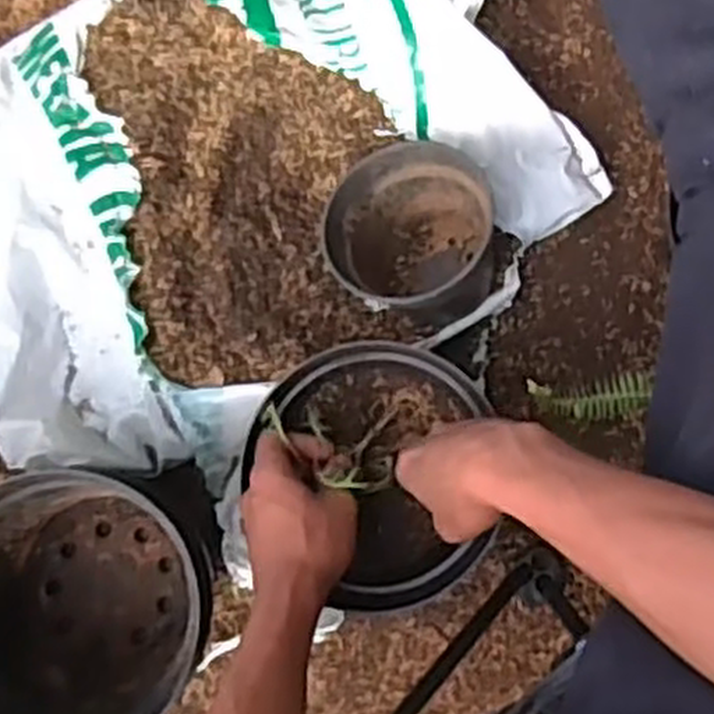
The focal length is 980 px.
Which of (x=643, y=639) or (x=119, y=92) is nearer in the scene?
(x=643, y=639)

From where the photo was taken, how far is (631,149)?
0.78m

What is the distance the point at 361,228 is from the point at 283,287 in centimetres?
7.6

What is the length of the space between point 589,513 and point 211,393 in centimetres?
33.6

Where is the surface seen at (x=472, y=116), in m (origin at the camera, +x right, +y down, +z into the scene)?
(0.086, -0.181, 0.716)

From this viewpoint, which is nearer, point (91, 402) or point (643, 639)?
point (643, 639)

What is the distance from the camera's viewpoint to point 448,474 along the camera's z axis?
0.56 m

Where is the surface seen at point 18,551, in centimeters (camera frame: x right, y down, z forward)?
(-23.2, 13.3, 73.4)

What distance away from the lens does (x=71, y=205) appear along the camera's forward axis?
2.450ft

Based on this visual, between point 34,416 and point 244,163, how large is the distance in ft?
0.78

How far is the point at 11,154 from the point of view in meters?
0.76

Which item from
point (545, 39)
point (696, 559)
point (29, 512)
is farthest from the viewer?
point (545, 39)

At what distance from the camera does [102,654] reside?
73.8 cm

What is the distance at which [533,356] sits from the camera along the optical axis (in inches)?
30.75

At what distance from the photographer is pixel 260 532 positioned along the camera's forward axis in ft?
1.99

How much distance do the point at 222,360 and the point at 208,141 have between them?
0.17 m

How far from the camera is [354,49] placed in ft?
2.31

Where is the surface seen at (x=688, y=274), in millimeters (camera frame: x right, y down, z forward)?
(191, -47, 542)

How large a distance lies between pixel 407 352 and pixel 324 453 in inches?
3.52

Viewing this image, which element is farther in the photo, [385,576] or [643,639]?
[385,576]

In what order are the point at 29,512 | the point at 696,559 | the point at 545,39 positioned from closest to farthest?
1. the point at 696,559
2. the point at 29,512
3. the point at 545,39

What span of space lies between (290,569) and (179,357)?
0.22 metres

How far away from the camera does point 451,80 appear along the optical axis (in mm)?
706
